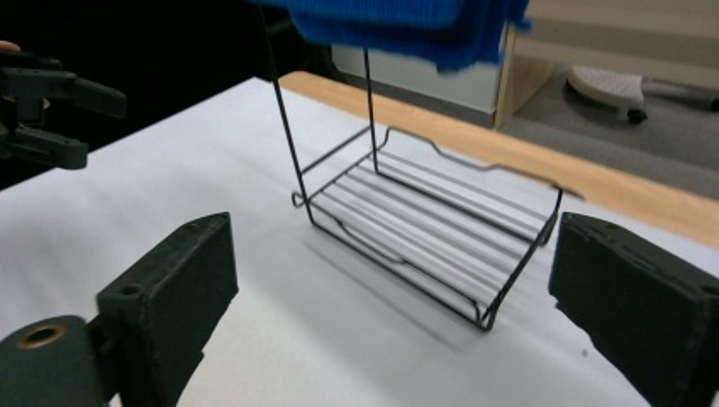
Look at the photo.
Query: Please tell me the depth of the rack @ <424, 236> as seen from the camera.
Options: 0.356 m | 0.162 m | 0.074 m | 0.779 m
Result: 0.356 m
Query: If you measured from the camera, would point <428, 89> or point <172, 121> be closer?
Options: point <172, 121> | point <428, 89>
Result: point <172, 121>
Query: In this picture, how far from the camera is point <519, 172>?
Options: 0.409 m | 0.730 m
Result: 0.409 m
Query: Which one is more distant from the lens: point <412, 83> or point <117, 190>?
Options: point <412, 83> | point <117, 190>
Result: point <412, 83>
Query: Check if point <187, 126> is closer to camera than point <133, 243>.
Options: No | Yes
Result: No
